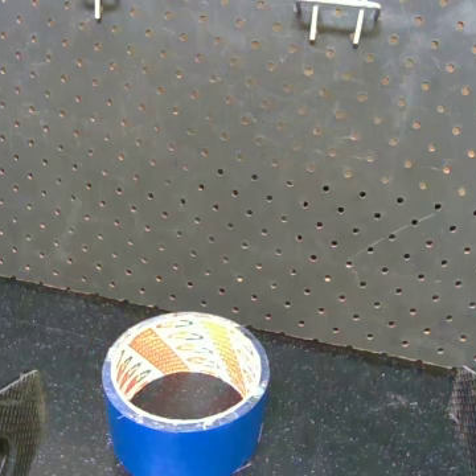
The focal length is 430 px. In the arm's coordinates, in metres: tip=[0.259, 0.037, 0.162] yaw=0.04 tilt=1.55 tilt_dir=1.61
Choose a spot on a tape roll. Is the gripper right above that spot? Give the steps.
Tape roll: at (179, 343)
Where the gripper would land: below the picture
Offset right in the picture ~ -0.036 m
Offset up in the picture ~ 0.139 m
Picture right, in the arm's axes = (cos(yaw), sin(yaw)) = (cos(0.04), sin(0.04)) = (0.999, 0.040)
Picture up, in the arm's axes = (-sin(yaw), cos(yaw)) = (-0.040, 0.999)
Move = offset right * picture right + offset up * picture up = -0.036 * (0.999, 0.040) + 0.139 * (-0.040, 0.999) = (-0.042, 0.137) m
New position = tip + move = (0.259, 0.037) + (-0.042, 0.137) = (0.217, 0.174) m
Distance to move = sqrt((-0.042)**2 + 0.137**2) = 0.143 m
Lined up (within 0.02 m)? 0.143 >= 0.02, so no
